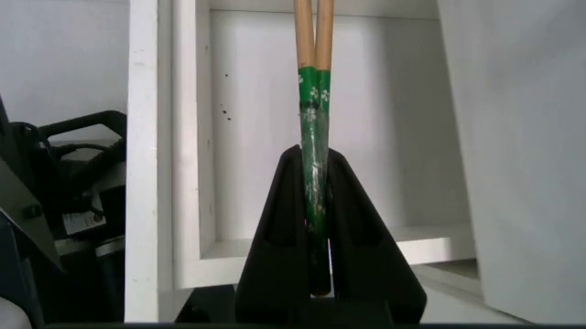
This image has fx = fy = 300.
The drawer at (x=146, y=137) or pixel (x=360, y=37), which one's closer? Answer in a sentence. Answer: Looking at pixel (x=360, y=37) and the drawer at (x=146, y=137), the camera sits closer to the drawer at (x=146, y=137).
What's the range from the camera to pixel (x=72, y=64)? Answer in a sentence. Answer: Pixel (x=72, y=64) appears at a camera distance of 711 millimetres.
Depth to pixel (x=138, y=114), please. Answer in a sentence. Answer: The camera sees pixel (x=138, y=114) at a depth of 176 millimetres.
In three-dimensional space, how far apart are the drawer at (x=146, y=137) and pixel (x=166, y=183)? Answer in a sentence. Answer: Taking depth into account, the drawer at (x=146, y=137) and pixel (x=166, y=183) are 32 millimetres apart.
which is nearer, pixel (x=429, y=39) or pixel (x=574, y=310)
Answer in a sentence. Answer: Of pixel (x=429, y=39) and pixel (x=574, y=310), the camera is closer to pixel (x=574, y=310).
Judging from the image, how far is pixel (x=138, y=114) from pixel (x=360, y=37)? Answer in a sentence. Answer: The real-world distance between pixel (x=138, y=114) and pixel (x=360, y=37) is approximately 304 millimetres.
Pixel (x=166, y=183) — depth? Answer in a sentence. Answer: Pixel (x=166, y=183) has a depth from the camera of 189 millimetres.
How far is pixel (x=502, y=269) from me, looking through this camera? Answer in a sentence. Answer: The distance from the camera to pixel (x=502, y=269) comes out to 171 millimetres.
